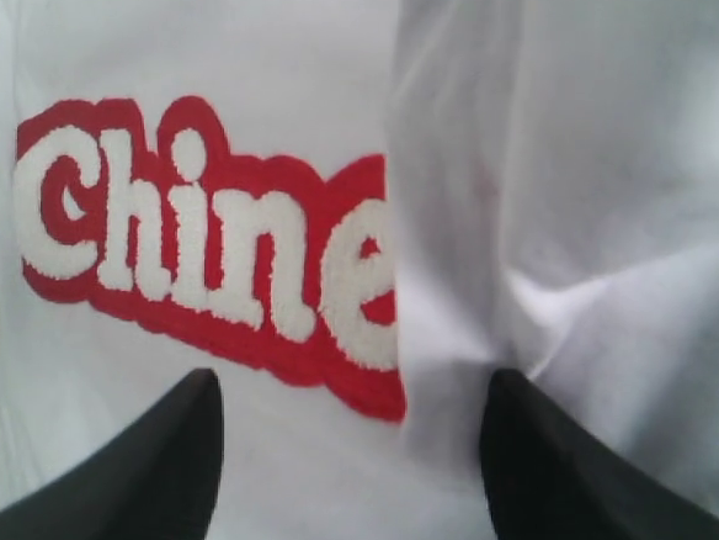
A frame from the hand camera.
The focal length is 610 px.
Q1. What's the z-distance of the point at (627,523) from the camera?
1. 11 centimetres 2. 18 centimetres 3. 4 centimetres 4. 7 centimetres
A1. 4. 7 centimetres

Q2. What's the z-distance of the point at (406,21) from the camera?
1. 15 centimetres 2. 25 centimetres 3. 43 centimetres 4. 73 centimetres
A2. 1. 15 centimetres

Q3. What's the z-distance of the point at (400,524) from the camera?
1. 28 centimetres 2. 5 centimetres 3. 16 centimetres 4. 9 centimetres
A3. 3. 16 centimetres

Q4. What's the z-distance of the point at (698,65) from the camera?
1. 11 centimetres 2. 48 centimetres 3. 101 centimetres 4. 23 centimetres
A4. 1. 11 centimetres

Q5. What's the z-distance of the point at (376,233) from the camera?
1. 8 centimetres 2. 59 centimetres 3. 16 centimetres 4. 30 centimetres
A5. 3. 16 centimetres

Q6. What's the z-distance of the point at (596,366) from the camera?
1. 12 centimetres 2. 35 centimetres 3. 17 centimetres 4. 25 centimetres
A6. 1. 12 centimetres

